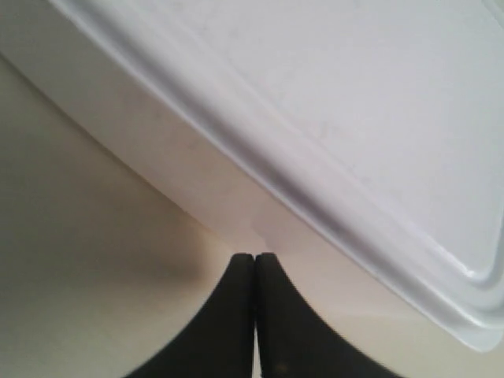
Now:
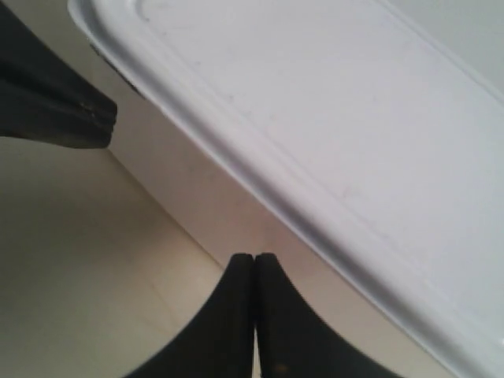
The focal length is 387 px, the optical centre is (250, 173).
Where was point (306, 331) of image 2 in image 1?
on the gripper
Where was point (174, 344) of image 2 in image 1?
on the gripper
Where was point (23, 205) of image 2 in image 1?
out of view
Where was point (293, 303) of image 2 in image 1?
on the gripper
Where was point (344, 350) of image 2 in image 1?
on the gripper
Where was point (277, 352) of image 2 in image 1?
on the gripper
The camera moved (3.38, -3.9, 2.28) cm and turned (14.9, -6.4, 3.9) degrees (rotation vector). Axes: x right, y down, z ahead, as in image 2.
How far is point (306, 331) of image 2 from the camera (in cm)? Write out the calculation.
Same point in image 1: it moves with the camera, so can't triangulate
Depth ≈ 7.6 cm
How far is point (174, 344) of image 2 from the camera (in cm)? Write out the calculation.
Same point in image 1: it moves with the camera, so can't triangulate
Depth ≈ 7.0 cm
